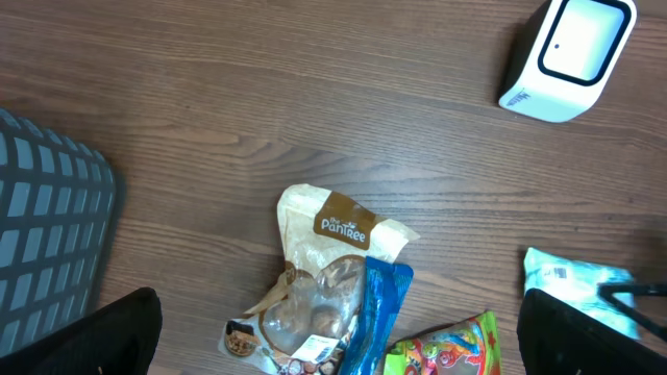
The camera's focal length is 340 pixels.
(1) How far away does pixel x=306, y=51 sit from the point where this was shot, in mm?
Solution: About 424 mm.
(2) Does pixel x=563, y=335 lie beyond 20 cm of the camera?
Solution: No.
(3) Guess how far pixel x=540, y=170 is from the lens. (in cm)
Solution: About 42.0 cm.
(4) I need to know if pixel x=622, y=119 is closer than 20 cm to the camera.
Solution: No.
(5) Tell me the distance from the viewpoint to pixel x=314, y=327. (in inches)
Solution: About 14.0 in.
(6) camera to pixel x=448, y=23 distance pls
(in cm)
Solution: About 43.1 cm.
